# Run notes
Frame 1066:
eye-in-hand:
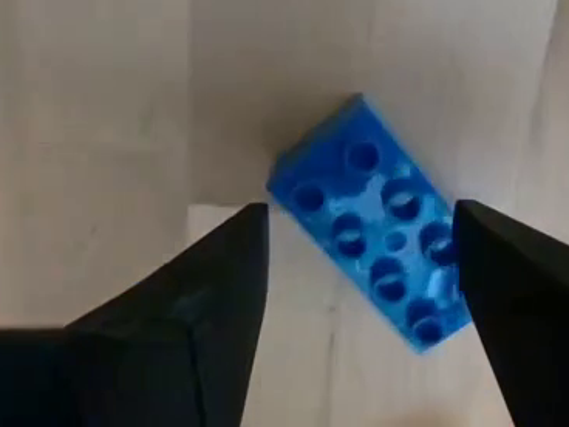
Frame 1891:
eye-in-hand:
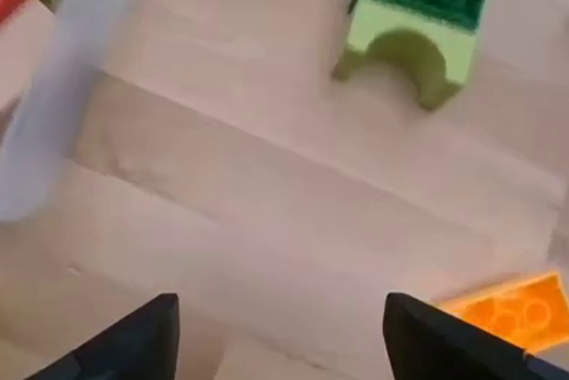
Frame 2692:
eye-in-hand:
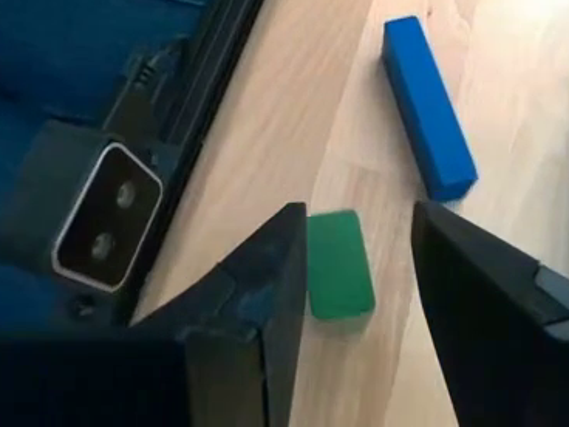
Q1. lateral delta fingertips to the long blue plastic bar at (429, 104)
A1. right: 0.033m

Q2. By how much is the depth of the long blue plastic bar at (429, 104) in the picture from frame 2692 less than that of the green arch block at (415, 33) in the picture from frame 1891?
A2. 0.044m

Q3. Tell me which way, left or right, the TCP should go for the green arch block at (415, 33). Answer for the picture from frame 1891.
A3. right

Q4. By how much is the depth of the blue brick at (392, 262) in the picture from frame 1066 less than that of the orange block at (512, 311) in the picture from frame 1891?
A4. 0.090m

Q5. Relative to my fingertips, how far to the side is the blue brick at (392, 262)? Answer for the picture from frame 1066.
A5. right: 0.010m

